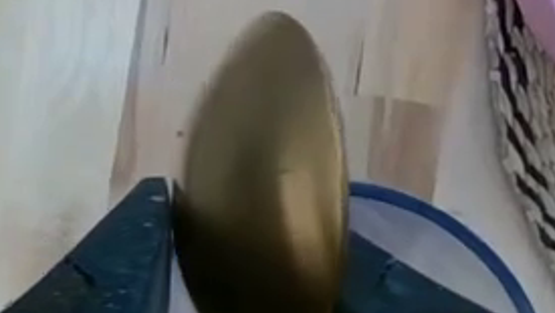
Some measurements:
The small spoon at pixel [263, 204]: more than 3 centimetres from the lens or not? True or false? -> true
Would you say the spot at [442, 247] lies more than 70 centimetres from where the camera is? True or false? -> false
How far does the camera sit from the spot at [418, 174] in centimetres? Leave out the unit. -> 28.2
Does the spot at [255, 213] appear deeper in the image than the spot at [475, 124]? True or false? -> false
